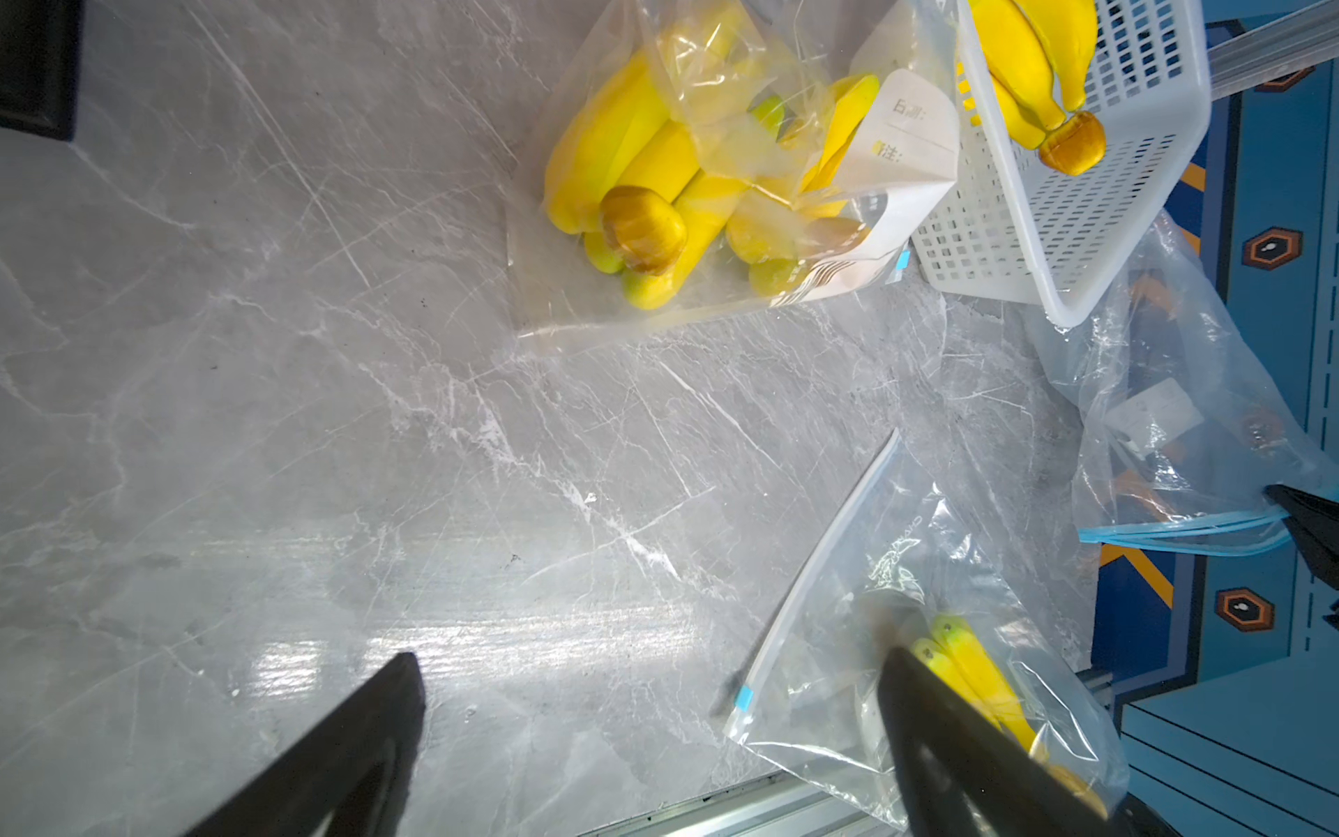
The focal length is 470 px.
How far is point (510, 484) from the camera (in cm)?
26.3
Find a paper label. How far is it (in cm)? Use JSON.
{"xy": [1151, 420], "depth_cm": 47.2}
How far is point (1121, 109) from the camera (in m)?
0.471
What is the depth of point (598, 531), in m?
0.288
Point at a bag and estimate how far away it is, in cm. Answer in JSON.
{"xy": [899, 579], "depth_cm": 42.0}
